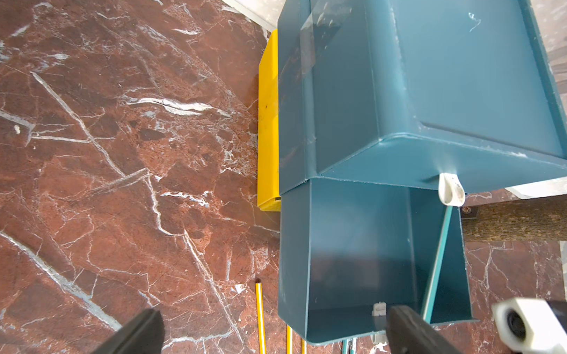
Prompt: Which one is closer up, point (478, 100) or point (305, 19)? Reply in plain English.
Response: Between point (478, 100) and point (305, 19), the one closer to the camera is point (478, 100).

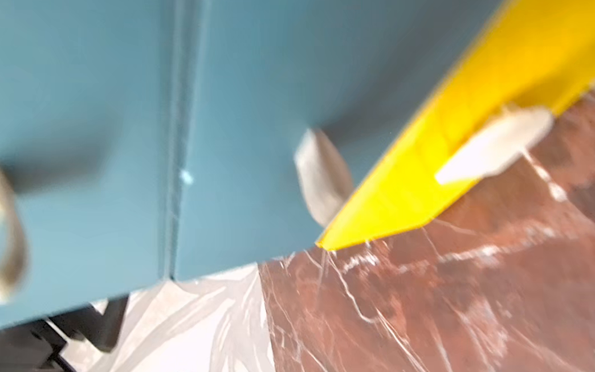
Prompt: Which one is closer up, point (62, 322) or point (85, 364)? Reply in plain English.
Response: Between point (62, 322) and point (85, 364), the one closer to the camera is point (62, 322).

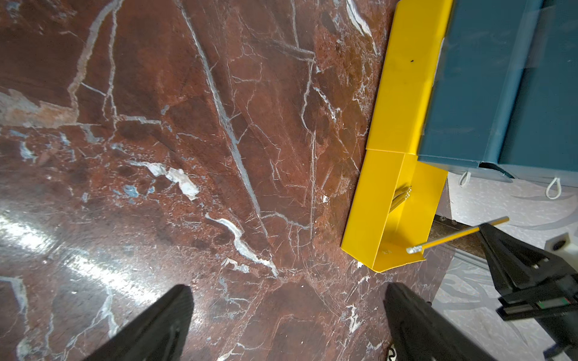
Prompt: Which one is closer up, point (365, 73) or point (138, 112)? Reply in plain English.
Response: Between point (365, 73) and point (138, 112), the one closer to the camera is point (138, 112).

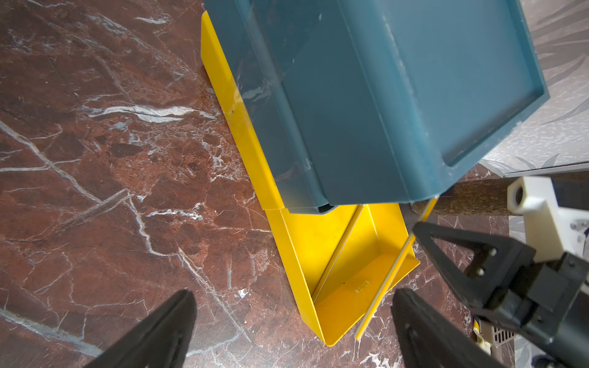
Prompt: Which one is closer up, point (421, 270) or point (281, 267)? Reply in plain English.
Response: Between point (421, 270) and point (281, 267), the one closer to the camera is point (281, 267).

